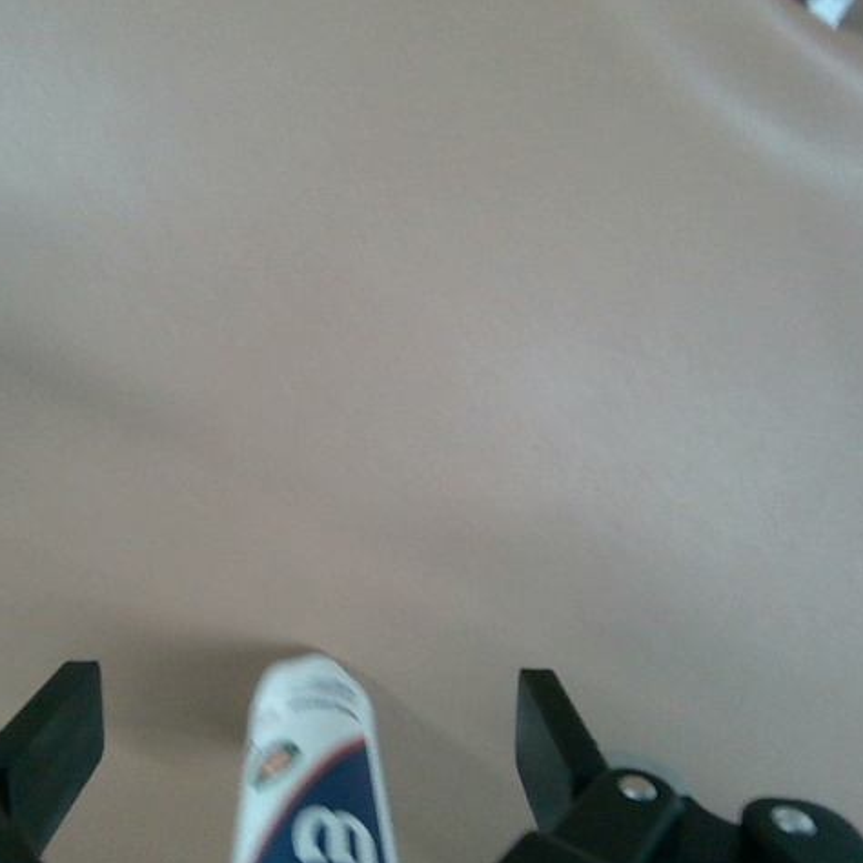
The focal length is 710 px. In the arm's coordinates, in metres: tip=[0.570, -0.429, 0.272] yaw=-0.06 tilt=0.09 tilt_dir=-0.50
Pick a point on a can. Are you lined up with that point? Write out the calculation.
Can: at (315, 811)
Spot straight below the gripper: (303, 487)
Error right in the image ≈ 0.001 m
Error up in the image ≈ -0.115 m
Image right, in the arm's axes = (cos(yaw), sin(yaw)) = (cos(-0.06), sin(-0.06)) = (0.998, -0.060)
Image up, in the arm's axes = (-sin(yaw), cos(yaw)) = (0.060, 0.998)
Move = error right · image right + error up · image up = 0.001 · (0.998, -0.060) + (-0.115) · (0.060, 0.998) = (-0.006, -0.115) m
Target = tip + move = (0.570, -0.429) + (-0.006, -0.115) = (0.564, -0.544) m
Length of the move = √((-0.006)² + (-0.115)²) = 0.115 m
Lined up (within 0.02 m)? 0.115 ≥ 0.02, so no
